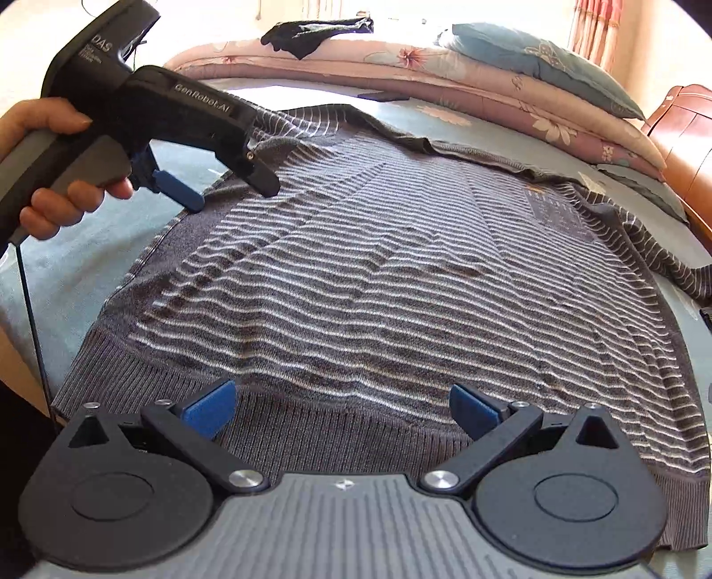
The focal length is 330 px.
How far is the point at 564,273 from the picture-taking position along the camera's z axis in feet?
0.855

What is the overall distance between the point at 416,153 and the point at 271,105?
34.5cm

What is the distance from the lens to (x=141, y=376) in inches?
6.09

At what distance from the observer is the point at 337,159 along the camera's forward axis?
0.378 metres

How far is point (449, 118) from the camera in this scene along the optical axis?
67.9cm

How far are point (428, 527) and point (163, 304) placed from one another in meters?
0.198

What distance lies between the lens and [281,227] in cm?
25.9

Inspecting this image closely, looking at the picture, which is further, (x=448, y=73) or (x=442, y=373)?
(x=448, y=73)

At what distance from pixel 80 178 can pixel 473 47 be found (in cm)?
97.6

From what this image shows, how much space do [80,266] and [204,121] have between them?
17.6 centimetres

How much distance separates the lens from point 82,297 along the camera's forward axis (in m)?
0.191

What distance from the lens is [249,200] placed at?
286 millimetres

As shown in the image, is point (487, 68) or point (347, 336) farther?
point (487, 68)

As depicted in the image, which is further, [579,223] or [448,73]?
[448,73]

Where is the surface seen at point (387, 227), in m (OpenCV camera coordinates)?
(0.035, -0.066, 0.273)

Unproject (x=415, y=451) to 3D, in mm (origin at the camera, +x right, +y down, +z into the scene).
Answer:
(33, 68, 144)

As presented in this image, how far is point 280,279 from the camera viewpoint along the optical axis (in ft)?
0.692
